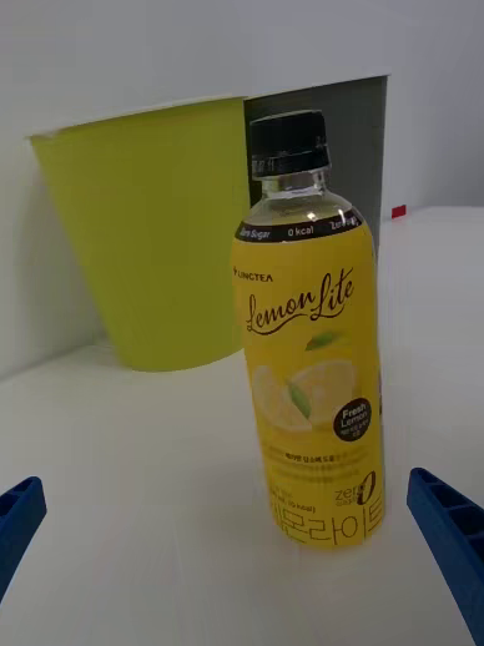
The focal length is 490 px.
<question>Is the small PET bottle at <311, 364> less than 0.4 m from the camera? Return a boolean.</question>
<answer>True</answer>
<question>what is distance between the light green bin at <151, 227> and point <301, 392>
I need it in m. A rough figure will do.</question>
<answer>About 0.25 m apart.</answer>
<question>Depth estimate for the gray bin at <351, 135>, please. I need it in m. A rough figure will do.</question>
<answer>I'd say 0.52 m.</answer>
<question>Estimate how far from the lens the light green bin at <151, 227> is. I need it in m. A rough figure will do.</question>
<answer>Around 0.41 m.</answer>
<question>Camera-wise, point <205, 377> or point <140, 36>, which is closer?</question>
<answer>Point <205, 377> is closest.</answer>
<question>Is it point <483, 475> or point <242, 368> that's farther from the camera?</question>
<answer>Point <242, 368>.</answer>
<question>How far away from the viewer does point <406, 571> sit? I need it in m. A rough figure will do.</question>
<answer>0.23 m from the camera.</answer>
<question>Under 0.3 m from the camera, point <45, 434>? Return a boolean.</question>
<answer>False</answer>
